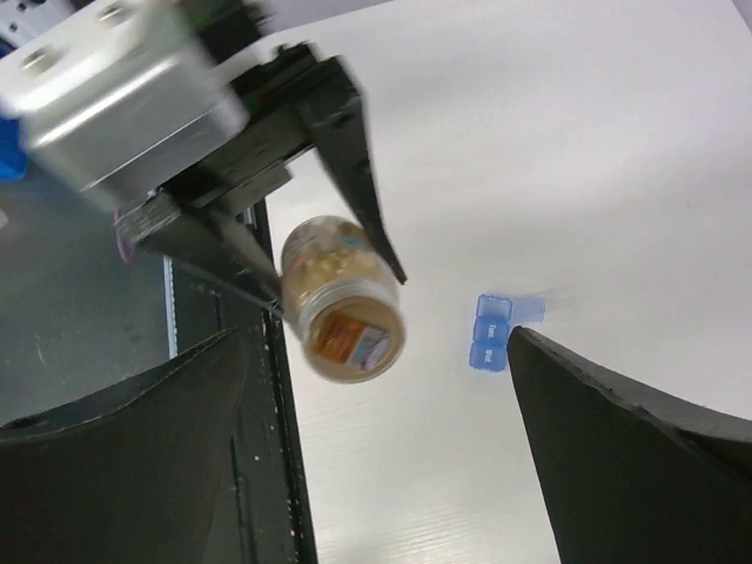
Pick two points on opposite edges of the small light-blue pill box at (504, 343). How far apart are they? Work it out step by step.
Physical span ≈ 8.6 cm
Opposite edges: (500, 370), (512, 297)
Span in pixels = √((512 − 500)² + (370 − 297)²) = 74 px
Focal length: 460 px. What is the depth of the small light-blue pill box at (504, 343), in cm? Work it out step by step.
Distance = focal length × physical span ÷ span in pixels = 460 × 8.6 ÷ 74 = 53.5 cm
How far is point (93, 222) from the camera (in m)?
0.667
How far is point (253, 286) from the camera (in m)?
0.210
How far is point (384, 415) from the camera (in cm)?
53.2
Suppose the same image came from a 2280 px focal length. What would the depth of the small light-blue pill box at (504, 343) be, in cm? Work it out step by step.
Distance = focal length × physical span ÷ span in pixels = 2280 × 8.6 ÷ 74 = 265.0 cm
